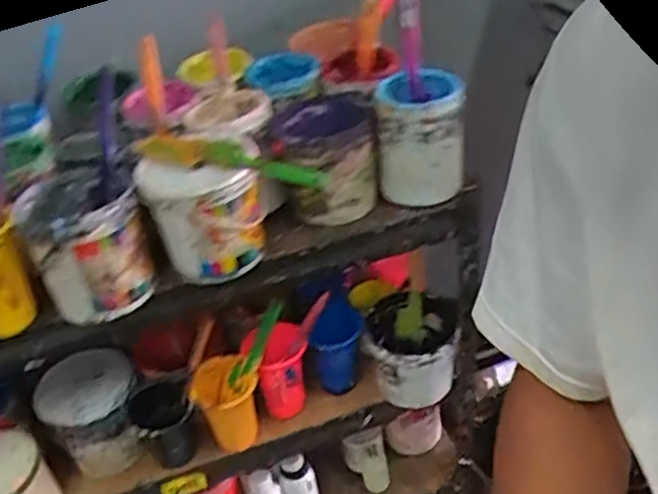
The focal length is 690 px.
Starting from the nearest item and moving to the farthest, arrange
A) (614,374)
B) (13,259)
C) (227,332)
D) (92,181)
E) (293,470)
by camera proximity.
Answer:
1. (614,374)
2. (13,259)
3. (92,181)
4. (227,332)
5. (293,470)

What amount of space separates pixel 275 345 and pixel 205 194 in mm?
268

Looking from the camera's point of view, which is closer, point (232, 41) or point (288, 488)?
point (232, 41)

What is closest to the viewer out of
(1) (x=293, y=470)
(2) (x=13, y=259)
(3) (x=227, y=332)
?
(2) (x=13, y=259)

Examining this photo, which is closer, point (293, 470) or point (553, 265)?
point (553, 265)

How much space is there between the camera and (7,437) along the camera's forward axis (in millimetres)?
862

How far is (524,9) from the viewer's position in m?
1.03

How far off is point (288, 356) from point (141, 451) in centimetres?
24.0

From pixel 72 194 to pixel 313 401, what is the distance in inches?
16.96

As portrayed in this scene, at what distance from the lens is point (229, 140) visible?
73.2 cm

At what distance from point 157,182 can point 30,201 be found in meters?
0.14

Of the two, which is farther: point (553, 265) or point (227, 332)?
point (227, 332)

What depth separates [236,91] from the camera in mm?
821

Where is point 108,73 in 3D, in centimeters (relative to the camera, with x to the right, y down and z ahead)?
(-24.5, -19.3, 76.7)

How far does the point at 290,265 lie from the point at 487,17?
1.658ft

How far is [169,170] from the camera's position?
0.70 meters

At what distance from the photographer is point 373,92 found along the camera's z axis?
0.78 metres

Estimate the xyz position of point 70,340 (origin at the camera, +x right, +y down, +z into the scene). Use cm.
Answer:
(-28.3, 10.2, 75.7)

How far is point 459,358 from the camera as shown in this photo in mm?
970

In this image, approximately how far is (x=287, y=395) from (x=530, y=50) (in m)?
0.63

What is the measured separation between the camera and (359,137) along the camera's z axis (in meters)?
0.75

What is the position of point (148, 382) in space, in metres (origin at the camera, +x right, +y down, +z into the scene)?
(-0.233, 0.176, 0.893)

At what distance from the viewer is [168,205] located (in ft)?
2.26
